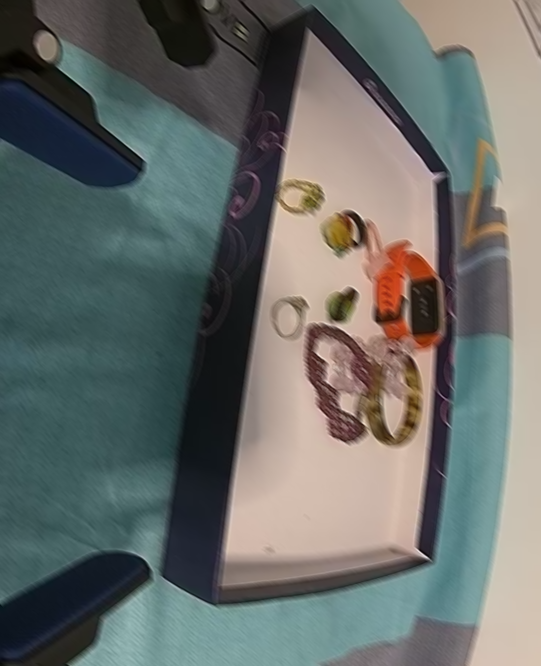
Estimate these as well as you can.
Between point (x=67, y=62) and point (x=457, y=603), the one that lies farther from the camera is point (x=457, y=603).
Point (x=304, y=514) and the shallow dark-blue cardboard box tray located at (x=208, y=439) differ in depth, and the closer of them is the shallow dark-blue cardboard box tray located at (x=208, y=439).
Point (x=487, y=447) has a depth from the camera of 34.1 centimetres.
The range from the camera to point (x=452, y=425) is 36.4 centimetres.
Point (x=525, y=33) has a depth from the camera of 47.4 centimetres.
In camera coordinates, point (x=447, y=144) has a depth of 46.7 centimetres.
